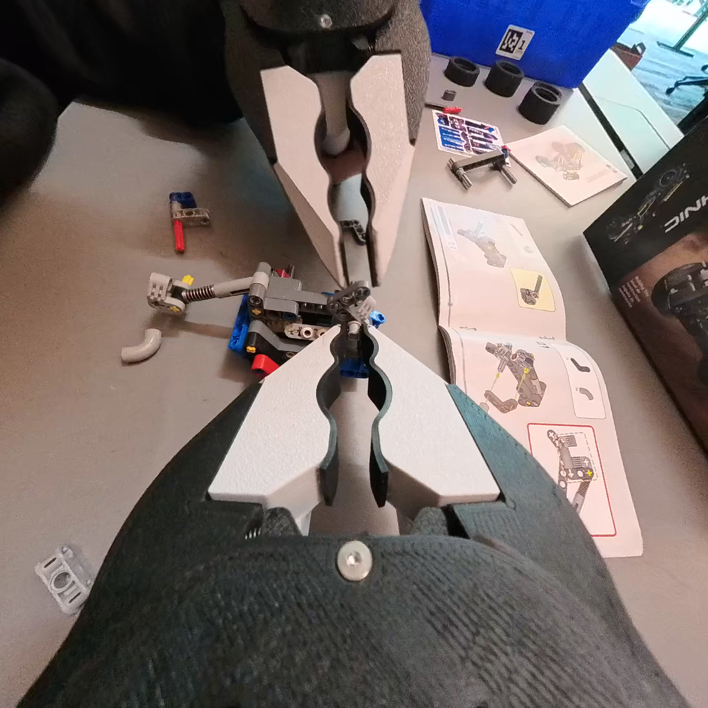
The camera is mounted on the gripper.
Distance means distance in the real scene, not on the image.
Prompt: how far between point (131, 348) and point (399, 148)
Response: ~6.4 inches

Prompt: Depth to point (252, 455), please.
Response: ~2.8 inches

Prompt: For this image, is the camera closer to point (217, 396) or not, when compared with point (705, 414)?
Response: yes

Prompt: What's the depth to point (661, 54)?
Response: ~126.7 inches

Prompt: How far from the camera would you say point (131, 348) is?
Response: ~5.9 inches

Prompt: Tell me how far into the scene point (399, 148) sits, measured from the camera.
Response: ~5.4 inches

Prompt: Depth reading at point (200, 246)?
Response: ~7.6 inches

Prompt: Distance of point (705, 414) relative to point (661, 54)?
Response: ~213.7 inches

